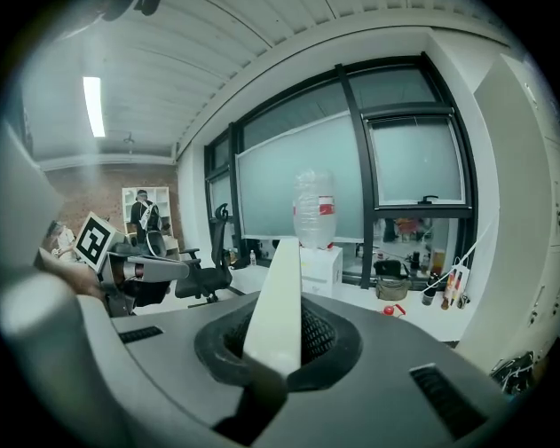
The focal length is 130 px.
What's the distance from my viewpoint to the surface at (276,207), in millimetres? about 1588 millimetres
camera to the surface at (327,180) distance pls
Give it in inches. about 26.1 inches
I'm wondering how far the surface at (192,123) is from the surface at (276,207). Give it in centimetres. about 236.8 centimetres
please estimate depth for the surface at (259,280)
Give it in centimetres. about 141.0 centimetres
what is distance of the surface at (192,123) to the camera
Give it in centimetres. about 191.6 centimetres
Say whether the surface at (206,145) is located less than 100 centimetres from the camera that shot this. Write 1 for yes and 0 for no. 0
